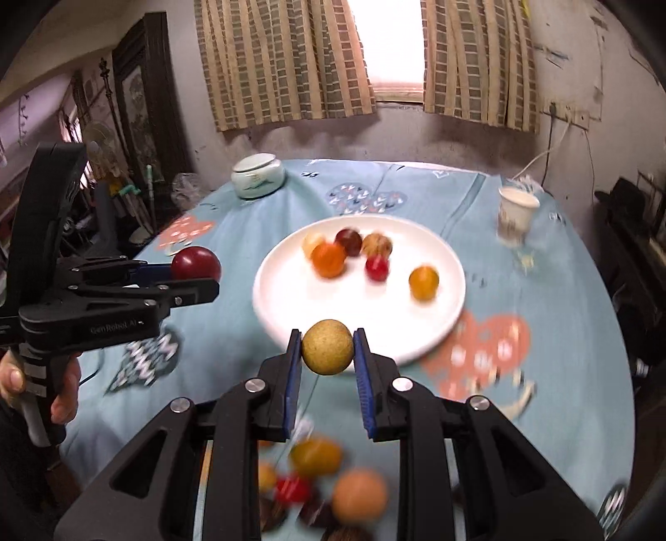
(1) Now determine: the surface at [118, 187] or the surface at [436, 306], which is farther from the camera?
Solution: The surface at [118, 187]
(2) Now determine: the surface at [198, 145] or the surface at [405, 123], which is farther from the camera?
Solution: The surface at [198, 145]
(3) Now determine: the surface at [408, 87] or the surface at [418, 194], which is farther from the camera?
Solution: The surface at [408, 87]
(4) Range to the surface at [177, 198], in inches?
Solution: 47.0 inches
